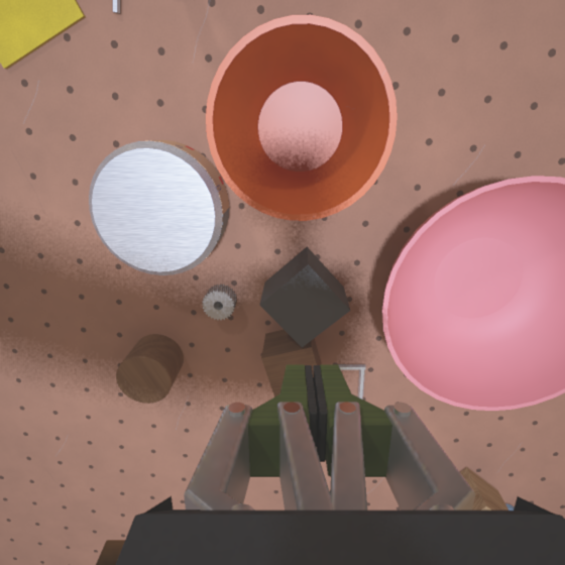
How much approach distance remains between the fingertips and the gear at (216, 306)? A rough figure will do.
roughly 15 cm

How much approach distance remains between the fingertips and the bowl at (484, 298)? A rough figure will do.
roughly 15 cm

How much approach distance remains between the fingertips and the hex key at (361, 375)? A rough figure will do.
roughly 16 cm

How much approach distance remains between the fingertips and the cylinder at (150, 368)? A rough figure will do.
roughly 13 cm

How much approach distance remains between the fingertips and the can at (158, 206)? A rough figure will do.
roughly 13 cm

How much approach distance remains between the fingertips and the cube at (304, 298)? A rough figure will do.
roughly 12 cm

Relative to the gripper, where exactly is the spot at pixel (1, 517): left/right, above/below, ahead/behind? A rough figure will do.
30 cm left, 28 cm down and 18 cm forward

